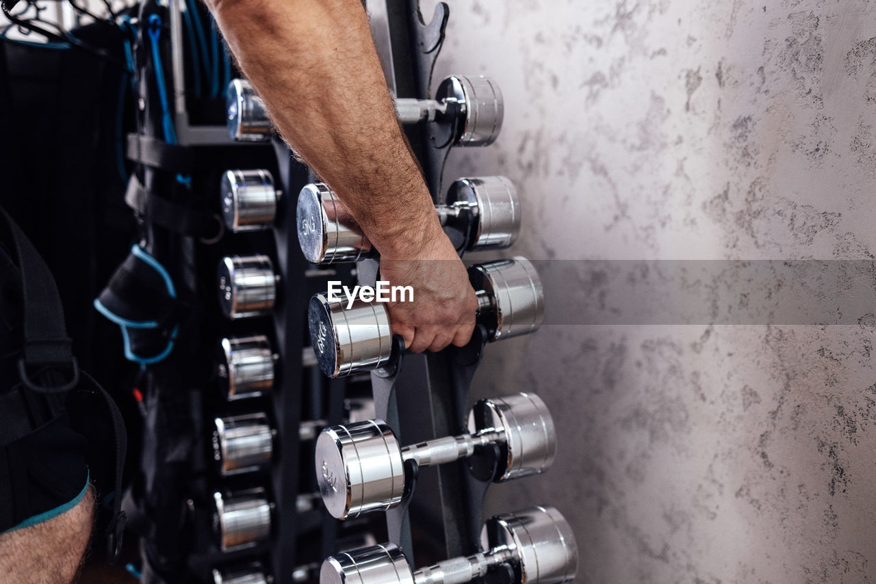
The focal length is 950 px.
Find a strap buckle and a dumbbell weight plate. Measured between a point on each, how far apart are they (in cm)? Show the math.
Strap buckle: at (47, 388), depth ≈ 72.5 cm
Dumbbell weight plate: at (359, 468), depth ≈ 79.1 cm
Difference in the image plane ≈ 24.3 cm
Depth difference = 79.1 - 72.5 = 6.6 cm
Distance = √(difference in the image plane² + depth difference²) = √(24.3² + 6.6²) = 25.2 cm
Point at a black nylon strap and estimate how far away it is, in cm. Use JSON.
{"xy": [119, 469], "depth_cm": 77.9}
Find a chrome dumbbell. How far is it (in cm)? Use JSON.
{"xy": [446, 108], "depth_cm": 88.2}
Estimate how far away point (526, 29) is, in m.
0.988
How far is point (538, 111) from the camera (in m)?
0.997
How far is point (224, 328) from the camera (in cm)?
116.9
